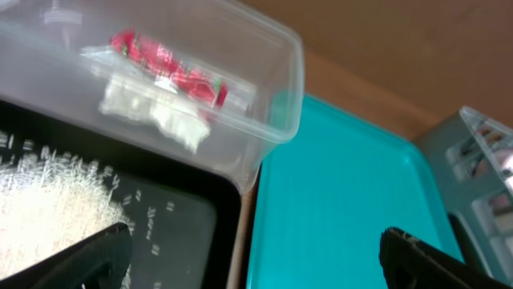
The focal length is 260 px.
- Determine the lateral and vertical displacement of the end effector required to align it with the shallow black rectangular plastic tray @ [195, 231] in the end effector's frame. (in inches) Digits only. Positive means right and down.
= -2.3, 4.2
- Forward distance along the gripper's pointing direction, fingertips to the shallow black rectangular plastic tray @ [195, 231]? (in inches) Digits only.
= 4.4
